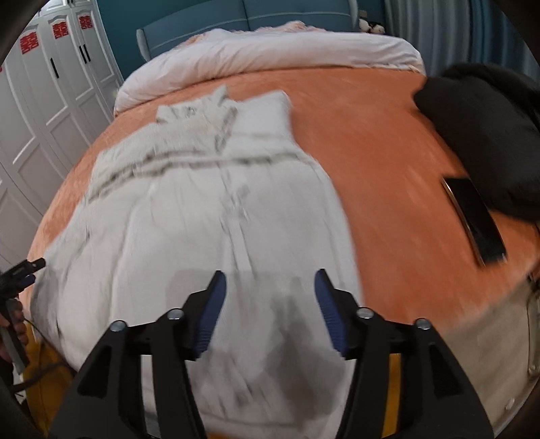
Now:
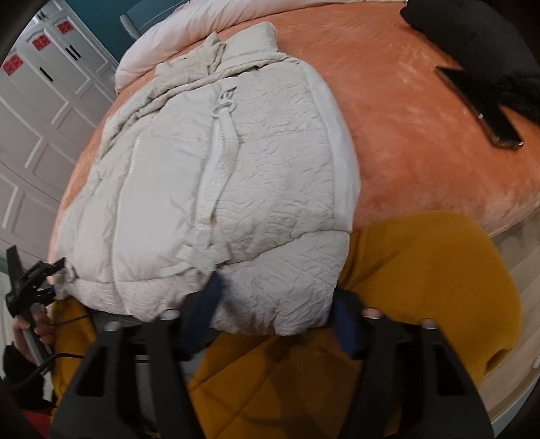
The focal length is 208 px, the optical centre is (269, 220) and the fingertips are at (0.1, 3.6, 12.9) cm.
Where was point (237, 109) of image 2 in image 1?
[250, 227]
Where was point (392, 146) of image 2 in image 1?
[392, 284]
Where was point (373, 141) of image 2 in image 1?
[377, 281]
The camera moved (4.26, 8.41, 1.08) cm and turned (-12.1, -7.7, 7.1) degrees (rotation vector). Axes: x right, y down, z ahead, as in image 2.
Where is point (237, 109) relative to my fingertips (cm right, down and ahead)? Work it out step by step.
In image 1: (250, 227)
Lens distortion: too large to triangulate
Depth by eye ≈ 19.9 cm
Right of the camera ≈ -3.5 cm
Down from the camera ≈ -12.0 cm
From the fingertips = (right, down, depth) - fingertips = (-3.5, -12.0, 19.9) - (0.1, 3.6, 12.9) = (-3.6, -15.6, 7.0) cm
Would closing now pinch that exact spot? no
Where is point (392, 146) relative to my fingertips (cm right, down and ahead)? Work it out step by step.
In image 1: (392, 284)
Lens distortion: too large to triangulate
Depth by eye ≈ 16.4 cm
Right of the camera ≈ 11.7 cm
Down from the camera ≈ -7.1 cm
From the fingertips = (right, down, depth) - fingertips = (11.7, -7.1, 16.4) - (0.1, 3.6, 12.9) = (11.6, -10.7, 3.5) cm
Would closing now pinch that exact spot? no
